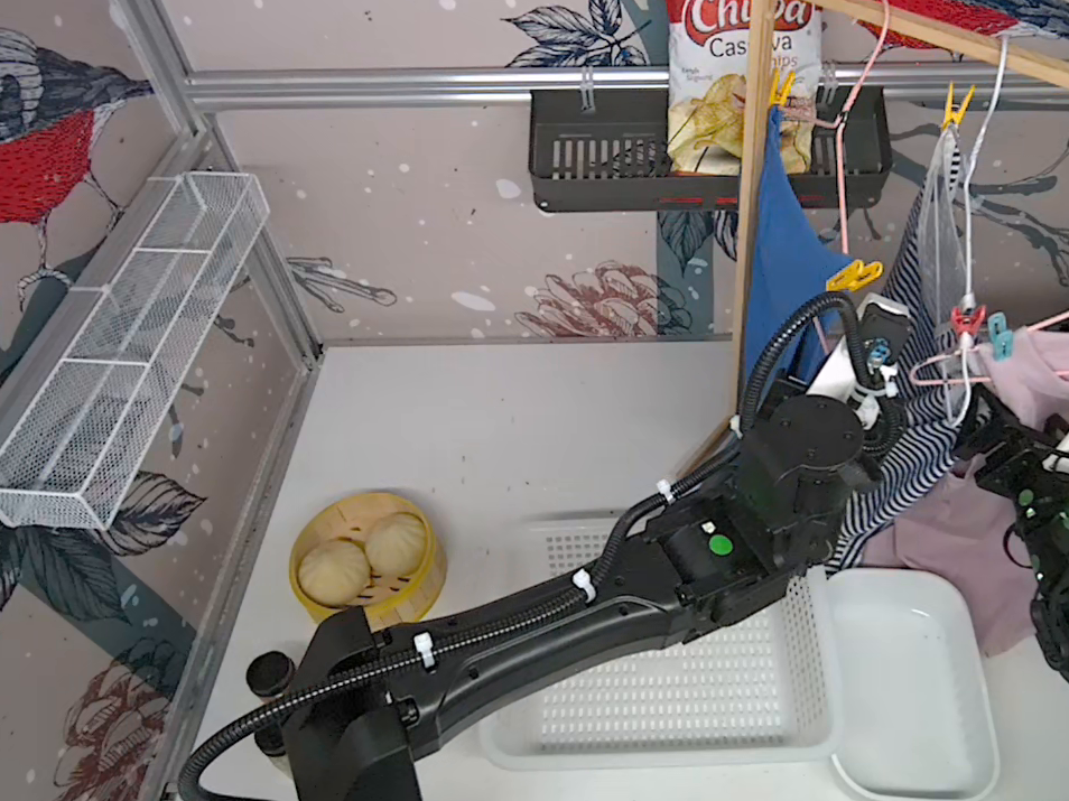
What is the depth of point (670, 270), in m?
1.207
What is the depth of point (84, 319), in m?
0.753
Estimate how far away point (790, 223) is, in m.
0.768
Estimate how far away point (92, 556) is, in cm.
82.2
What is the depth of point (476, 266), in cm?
118.4
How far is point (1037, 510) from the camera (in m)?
0.708
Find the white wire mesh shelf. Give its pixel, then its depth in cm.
(65, 460), 70.8 cm
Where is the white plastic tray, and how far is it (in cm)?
(905, 710), 87.9 cm
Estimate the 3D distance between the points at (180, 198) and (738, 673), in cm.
81.5
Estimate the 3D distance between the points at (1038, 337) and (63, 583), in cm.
91.3
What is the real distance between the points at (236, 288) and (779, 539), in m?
0.916
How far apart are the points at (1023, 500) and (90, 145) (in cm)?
97.0
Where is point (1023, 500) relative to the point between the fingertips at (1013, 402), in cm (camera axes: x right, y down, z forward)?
-3.1, 8.7, -9.0
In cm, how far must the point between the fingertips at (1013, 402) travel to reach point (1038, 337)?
15.9
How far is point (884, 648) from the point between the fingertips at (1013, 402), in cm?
32.0
